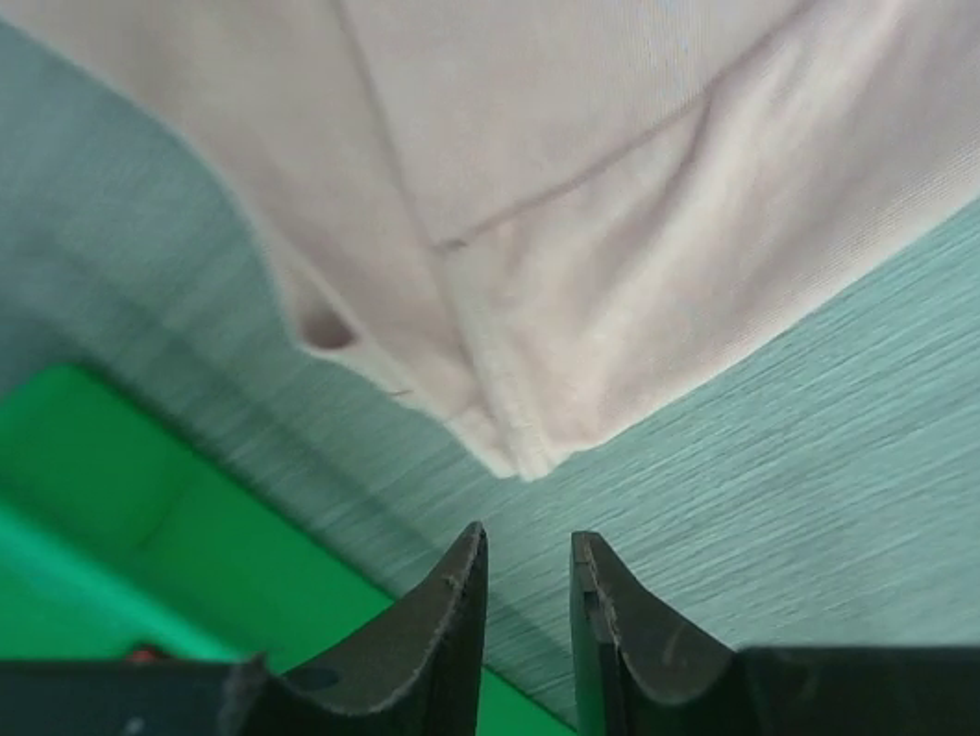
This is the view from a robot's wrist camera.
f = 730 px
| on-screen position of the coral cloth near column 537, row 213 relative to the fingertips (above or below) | above |
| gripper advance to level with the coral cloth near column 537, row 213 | 0.064 m |
